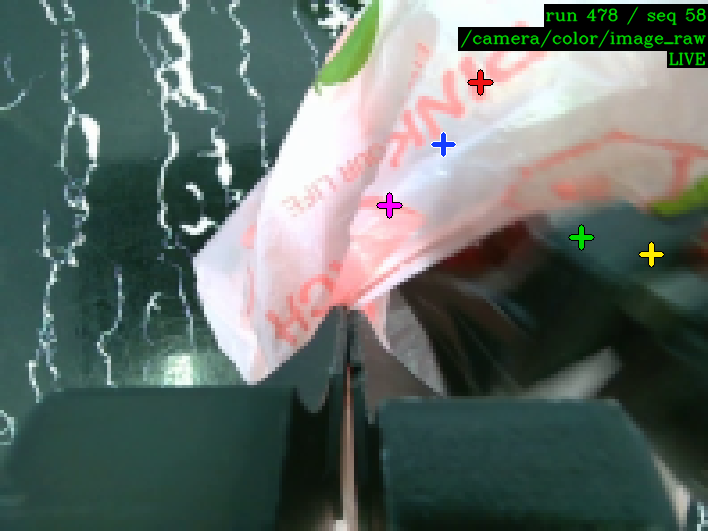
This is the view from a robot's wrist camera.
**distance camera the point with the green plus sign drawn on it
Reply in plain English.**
Estimated at 8.8 cm.

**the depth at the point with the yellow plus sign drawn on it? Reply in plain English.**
8.4 cm, roughly.

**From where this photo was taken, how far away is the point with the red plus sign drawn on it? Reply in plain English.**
Estimated at 16.1 cm.

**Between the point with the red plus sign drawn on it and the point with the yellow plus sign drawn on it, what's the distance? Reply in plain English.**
roughly 10.3 cm

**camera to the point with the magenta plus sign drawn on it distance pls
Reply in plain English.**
That's 15.7 cm.

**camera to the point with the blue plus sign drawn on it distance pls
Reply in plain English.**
Its depth is about 15.9 cm.

